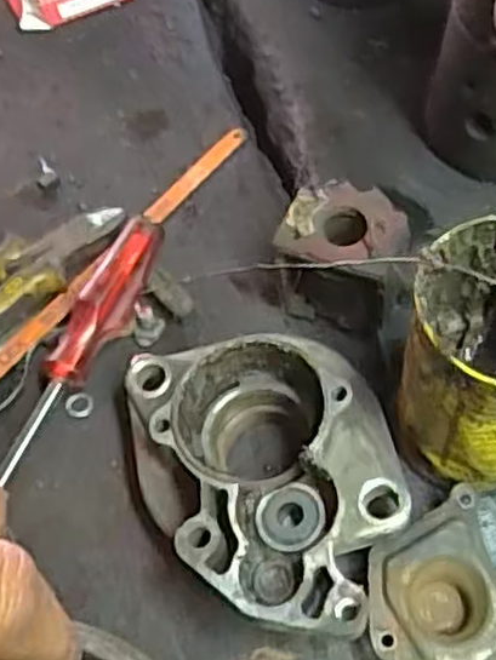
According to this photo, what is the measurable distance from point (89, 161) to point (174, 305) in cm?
12.2

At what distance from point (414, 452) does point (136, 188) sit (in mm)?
220

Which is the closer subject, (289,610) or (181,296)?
(289,610)

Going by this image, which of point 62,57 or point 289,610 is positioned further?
point 62,57

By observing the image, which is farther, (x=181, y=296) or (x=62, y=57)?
(x=62, y=57)

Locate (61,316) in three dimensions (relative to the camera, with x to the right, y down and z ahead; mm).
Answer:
(-93, -8, 426)

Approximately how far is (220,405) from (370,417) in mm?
67

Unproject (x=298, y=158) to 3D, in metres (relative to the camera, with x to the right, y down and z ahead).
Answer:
(0.032, -0.106, 0.493)

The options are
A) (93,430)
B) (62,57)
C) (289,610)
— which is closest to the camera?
(289,610)

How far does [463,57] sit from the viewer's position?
396 millimetres

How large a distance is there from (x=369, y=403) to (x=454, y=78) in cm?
18.7

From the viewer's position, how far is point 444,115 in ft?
1.45

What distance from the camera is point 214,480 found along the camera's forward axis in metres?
0.32

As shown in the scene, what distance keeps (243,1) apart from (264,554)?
390mm

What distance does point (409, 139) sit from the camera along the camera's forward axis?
0.48 m

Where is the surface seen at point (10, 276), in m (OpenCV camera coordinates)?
(-0.117, -0.027, 0.423)

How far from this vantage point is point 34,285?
1.366 ft

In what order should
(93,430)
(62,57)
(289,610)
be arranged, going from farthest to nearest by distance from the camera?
(62,57)
(93,430)
(289,610)

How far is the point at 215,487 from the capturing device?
1.043ft

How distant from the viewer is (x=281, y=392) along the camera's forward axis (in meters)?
0.36

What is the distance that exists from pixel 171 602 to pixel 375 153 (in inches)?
10.94

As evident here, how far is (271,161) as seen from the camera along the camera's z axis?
492 mm

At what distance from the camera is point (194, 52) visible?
1.721 ft
